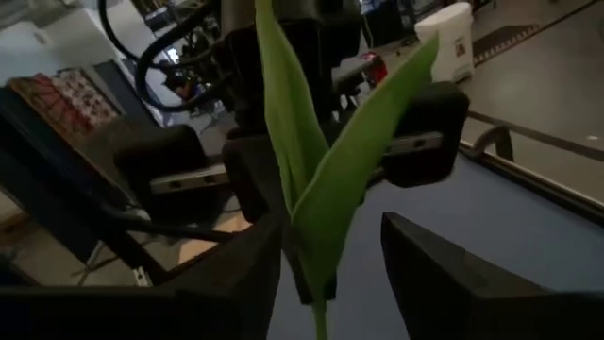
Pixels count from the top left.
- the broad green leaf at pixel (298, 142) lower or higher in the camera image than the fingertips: Higher
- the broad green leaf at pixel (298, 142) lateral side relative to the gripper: Left
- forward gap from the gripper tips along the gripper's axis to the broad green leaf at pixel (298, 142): 1.2 cm
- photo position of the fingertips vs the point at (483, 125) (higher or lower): Lower
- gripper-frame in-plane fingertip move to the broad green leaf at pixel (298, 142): 1.3 cm left / 2.7 cm up
